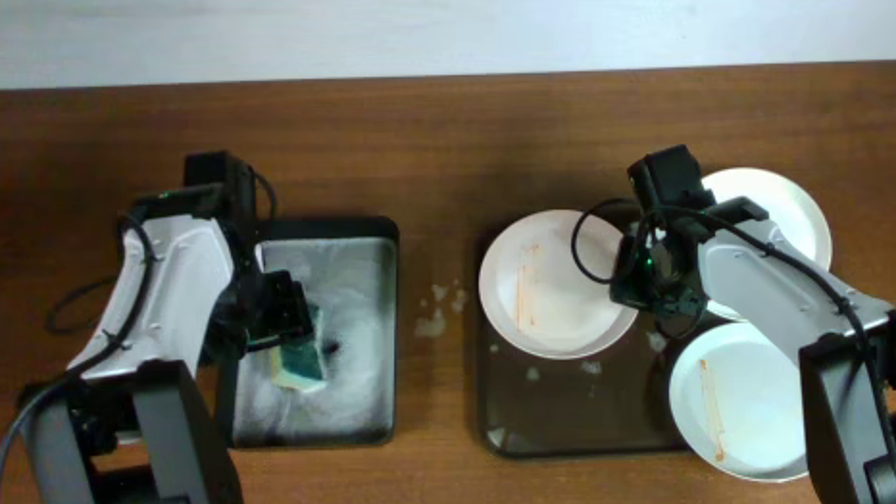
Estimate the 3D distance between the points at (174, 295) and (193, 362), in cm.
4.5
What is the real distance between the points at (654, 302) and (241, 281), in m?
0.39
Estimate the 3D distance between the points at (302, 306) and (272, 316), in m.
0.04
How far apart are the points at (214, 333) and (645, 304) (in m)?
0.41
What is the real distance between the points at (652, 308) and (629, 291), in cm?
3.1
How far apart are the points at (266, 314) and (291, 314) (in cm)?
2.7
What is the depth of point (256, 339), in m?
0.82
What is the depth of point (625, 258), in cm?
88.1
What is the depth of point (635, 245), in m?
0.89
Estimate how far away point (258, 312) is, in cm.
79.6
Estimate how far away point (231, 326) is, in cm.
79.4
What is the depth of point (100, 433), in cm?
53.1
